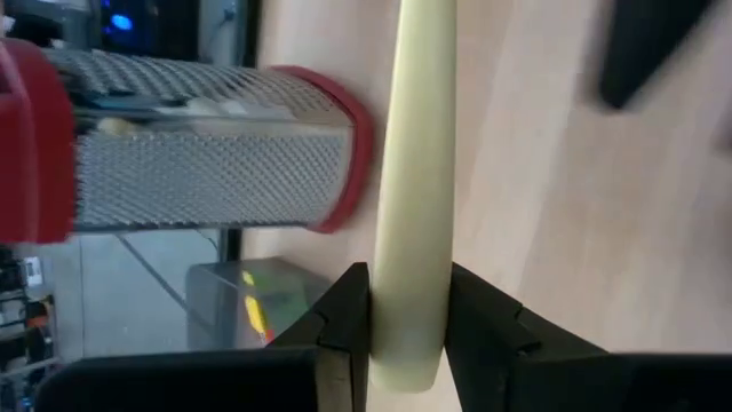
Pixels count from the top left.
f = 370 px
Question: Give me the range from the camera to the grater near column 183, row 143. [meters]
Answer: 0.185 meters.

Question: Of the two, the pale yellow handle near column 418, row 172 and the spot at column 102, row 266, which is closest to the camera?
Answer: The pale yellow handle near column 418, row 172.

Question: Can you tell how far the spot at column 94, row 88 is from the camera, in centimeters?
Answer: 16.7 centimeters.

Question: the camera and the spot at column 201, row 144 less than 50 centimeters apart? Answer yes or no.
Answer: Yes.

